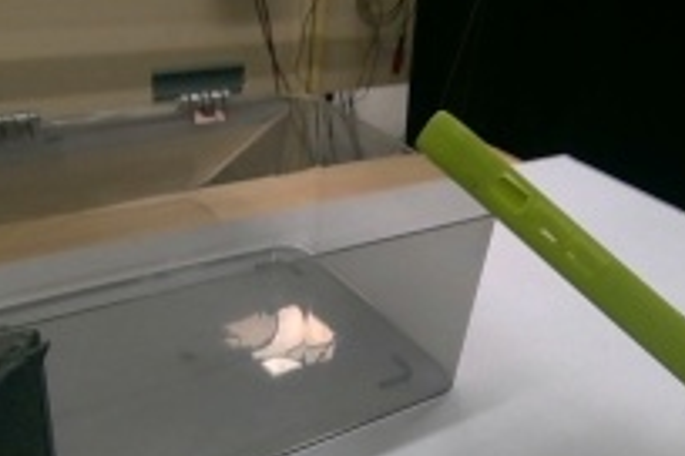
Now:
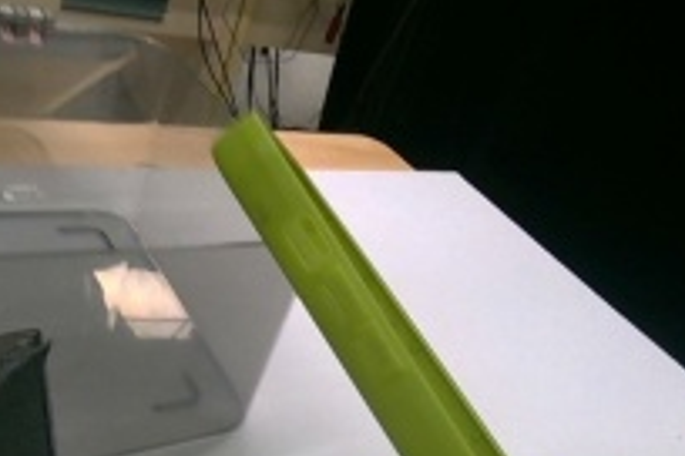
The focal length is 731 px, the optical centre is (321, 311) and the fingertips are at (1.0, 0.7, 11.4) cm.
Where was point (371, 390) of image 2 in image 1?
[596, 293]
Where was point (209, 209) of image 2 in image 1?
[381, 222]
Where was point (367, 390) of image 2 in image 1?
[593, 294]
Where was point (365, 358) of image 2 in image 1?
[577, 264]
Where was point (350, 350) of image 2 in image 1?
[565, 261]
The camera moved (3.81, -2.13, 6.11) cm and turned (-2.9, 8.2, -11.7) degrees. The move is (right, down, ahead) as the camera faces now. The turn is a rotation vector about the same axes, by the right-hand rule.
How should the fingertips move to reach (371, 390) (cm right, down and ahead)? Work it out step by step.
In image 1: (596, 293)
Lens distortion: small
Corrected for the turn = (596, 293) rotated by (2.9, -8.2, 11.7) degrees = (484, 301)
Parallax in x = 484 - 371 = 113 px
Pixels from centre = 484 - 321 = 163 px
Depth = (focal length × move right - pixels from centre × move ahead) / parallax = (731 × 3.81 - 163 × 6.11) / 113 = (2785.11 - 995.93) / 113 = 1789.18 / 113 = 15.8 cm
Right of the camera = (x - centre x) × depth / focal length = (371 - 321) × 15.8 / 731 = 1.1 cm
Down from the camera = (y - centre y) × depth / focal length = (390 - 311) × 15.8 / 731 = 1.7 cm
From the fingertips = (right, down, depth) - fingertips = (1.1, 1.7, 15.8) - (1.0, 0.7, 11.4) = (0.1, 1.0, 4.4) cm
Between the fingers? no
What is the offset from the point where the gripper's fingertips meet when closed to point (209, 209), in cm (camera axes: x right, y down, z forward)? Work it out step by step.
In image 1: (381, 222)
Lens distortion: small
Corrected for the turn = (381, 222) rotated by (2.9, -8.2, 11.7) degrees = (298, 188)
Parallax in x = 298 - 209 = 89 px
Pixels from centre = 298 - 321 = -23 px
Depth = (focal length × move right - pixels from centre × move ahead) / parallax = (731 × 3.81 - (-23) × 6.11) / 89 = (2785.11 - (-140.53)) / 89 = 2925.64 / 89 = 32.9 cm
Right of the camera = (x - centre x) × depth / focal length = (209 - 321) × 32.9 / 731 = -5.0 cm
Down from the camera = (y - centre y) × depth / focal length = (209 - 311) × 32.9 / 731 = -4.6 cm
From the fingertips = (right, down, depth) - fingertips = (-5.0, -4.6, 32.9) - (1.0, 0.7, 11.4) = (-6.0, -5.3, 21.5) cm
Between the fingers? no
